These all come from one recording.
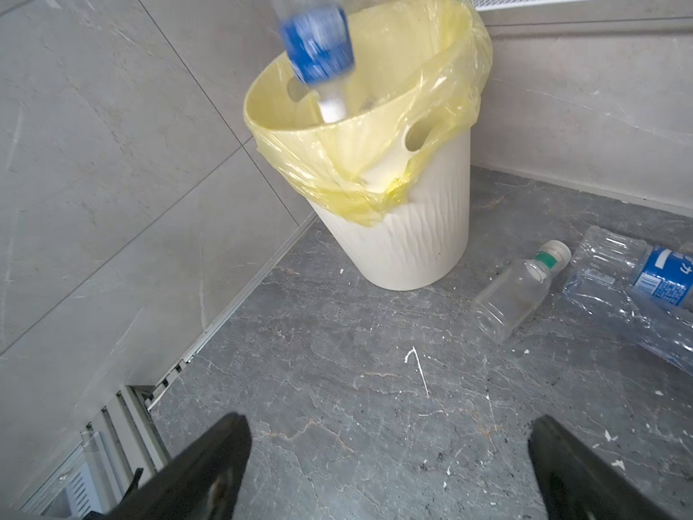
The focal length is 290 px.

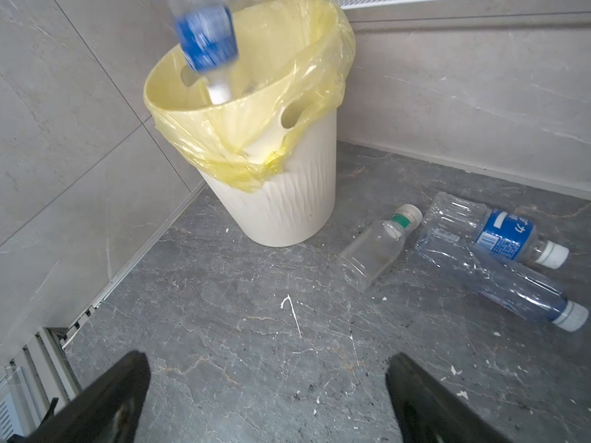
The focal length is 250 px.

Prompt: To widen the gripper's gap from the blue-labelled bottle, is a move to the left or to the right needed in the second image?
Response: left

